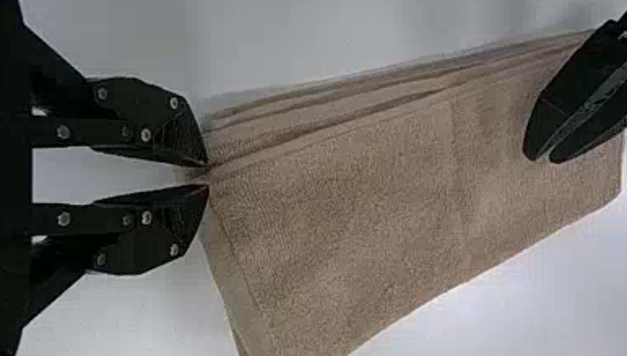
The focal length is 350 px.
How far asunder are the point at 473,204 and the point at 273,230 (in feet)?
0.56

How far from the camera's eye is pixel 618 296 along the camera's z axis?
0.43 meters

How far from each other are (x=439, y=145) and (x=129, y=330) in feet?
0.81

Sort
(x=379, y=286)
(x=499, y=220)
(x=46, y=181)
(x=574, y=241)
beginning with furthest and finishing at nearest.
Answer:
1. (x=574, y=241)
2. (x=499, y=220)
3. (x=379, y=286)
4. (x=46, y=181)

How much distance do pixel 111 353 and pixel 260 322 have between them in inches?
3.65

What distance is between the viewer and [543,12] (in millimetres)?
290

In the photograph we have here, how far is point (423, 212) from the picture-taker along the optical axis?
27.2 centimetres

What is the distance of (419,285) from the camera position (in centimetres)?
28.1

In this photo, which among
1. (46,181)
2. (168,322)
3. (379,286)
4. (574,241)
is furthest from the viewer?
(574,241)

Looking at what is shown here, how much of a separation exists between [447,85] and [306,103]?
0.363 ft

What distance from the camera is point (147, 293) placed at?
8.78 inches

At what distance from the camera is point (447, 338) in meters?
0.33

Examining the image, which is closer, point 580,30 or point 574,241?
point 580,30

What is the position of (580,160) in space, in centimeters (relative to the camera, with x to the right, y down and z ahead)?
(25.7, -1.7, 32.6)

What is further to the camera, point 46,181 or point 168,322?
point 168,322

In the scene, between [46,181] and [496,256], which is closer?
[46,181]

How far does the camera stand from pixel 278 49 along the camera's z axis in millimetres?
220

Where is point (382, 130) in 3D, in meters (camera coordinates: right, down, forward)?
(0.048, -0.033, 0.243)

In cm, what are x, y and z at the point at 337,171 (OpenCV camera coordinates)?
(1.6, -0.4, 23.7)

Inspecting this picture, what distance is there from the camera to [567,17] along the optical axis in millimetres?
301

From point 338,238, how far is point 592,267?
1.149ft

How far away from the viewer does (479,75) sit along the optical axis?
265 mm

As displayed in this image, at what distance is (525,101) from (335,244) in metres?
0.20
